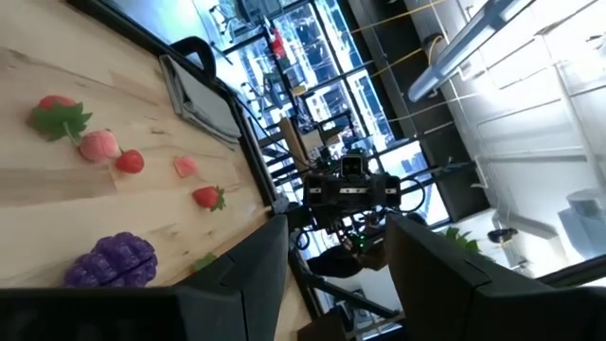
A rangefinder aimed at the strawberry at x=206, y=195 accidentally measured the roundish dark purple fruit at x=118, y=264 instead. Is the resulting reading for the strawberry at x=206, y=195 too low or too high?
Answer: too low
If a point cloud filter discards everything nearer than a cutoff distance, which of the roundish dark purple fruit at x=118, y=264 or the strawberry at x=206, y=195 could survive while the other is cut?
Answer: the strawberry
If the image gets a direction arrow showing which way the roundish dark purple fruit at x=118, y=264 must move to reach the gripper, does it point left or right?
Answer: right
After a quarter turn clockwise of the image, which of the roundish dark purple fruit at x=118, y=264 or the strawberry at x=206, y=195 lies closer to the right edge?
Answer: the strawberry
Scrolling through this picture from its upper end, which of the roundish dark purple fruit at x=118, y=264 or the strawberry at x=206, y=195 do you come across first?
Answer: the strawberry
